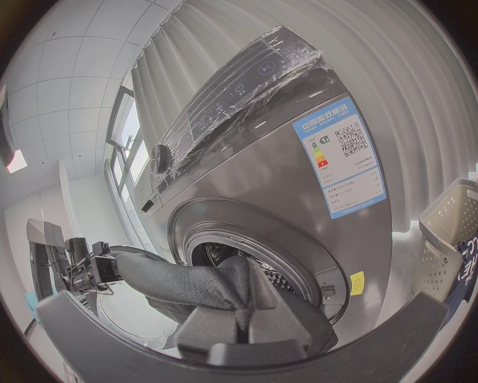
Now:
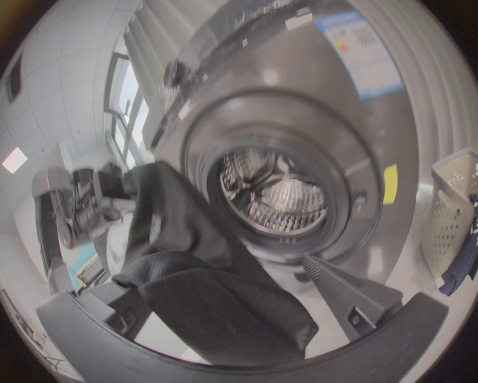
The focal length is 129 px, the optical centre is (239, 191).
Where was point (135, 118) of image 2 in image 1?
[134, 154]
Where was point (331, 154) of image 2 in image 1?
[300, 260]
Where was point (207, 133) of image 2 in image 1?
[190, 221]
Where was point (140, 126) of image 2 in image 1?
[138, 167]
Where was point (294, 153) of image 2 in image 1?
[266, 257]
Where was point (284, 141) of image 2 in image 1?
[256, 247]
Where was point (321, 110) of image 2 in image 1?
[290, 229]
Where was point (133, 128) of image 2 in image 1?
[132, 164]
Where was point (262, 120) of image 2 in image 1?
[237, 226]
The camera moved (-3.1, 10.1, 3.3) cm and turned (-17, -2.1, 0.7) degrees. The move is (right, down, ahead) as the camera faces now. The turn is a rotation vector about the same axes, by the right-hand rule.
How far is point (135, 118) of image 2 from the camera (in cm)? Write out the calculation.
Match in image 1: (134, 154)
Lens distortion: too large to triangulate
Depth by eye ≈ 163.3 cm
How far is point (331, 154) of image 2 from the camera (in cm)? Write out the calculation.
Match in image 1: (300, 260)
Lens distortion: too large to triangulate
Depth by eye ≈ 15.3 cm
